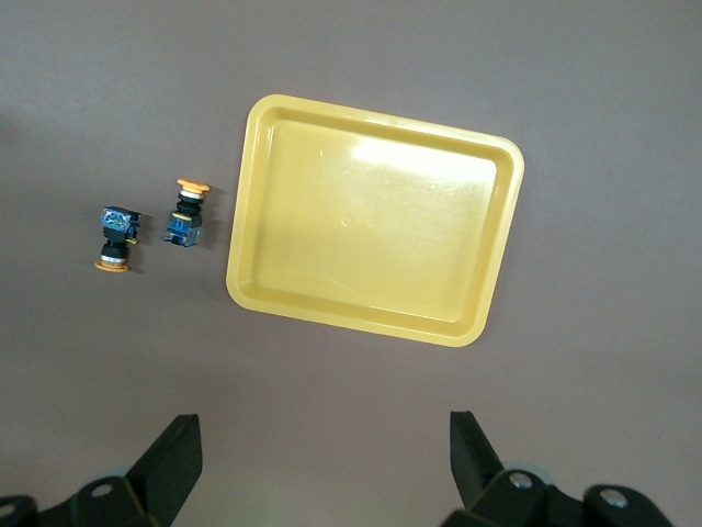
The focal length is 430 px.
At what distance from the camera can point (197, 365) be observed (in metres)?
0.585

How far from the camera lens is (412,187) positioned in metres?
0.532

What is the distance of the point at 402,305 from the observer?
22.12 inches

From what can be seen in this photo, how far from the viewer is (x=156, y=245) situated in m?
0.557

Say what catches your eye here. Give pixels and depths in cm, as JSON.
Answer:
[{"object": "mustard yellow plastic tray", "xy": [378, 220], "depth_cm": 54.1}]

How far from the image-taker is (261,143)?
511 mm

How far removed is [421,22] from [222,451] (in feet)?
2.056

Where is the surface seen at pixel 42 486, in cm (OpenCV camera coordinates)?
(-46.3, 32.9, 62.6)

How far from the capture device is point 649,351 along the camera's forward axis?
562 millimetres

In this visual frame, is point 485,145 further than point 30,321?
No

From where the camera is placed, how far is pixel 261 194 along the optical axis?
536mm

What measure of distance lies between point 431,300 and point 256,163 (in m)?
0.282

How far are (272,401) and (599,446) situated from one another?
46.2 cm

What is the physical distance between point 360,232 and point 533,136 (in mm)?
243

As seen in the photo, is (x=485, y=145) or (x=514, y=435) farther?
(x=514, y=435)

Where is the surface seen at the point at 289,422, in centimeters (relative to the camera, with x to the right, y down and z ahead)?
(-9.1, 22.1, 59.6)

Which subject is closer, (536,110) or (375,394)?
(536,110)

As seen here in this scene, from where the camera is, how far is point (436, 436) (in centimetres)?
59.3
